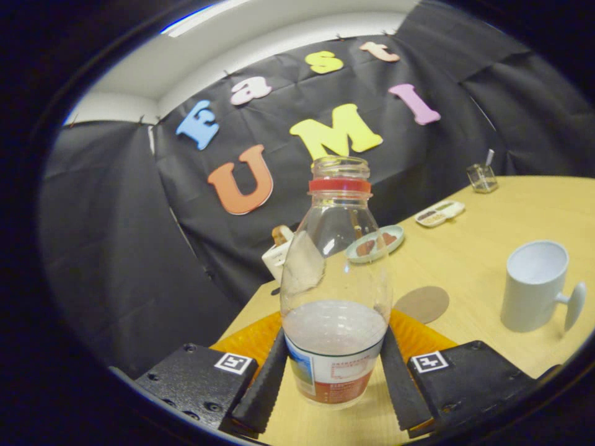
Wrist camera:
Input: The spot at pixel (473, 295) to the bottle at pixel (334, 291), how far? Use centimeters.
Output: 26.2 centimetres
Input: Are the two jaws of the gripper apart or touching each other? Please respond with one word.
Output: Apart
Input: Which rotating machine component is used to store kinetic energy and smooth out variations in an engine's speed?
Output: A flywheel
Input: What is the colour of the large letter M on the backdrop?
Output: Yellow
Input: What's the 3D distance the table at pixel (488, 248) to the spot at pixel (204, 183)? Use centimeters.
Output: 111.8 centimetres
Input: How far into the scene is the bottle at pixel (334, 291), counting from the camera? Use centimeters.
Output: 8.2 centimetres
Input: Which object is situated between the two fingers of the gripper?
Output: A clear plastic bottle
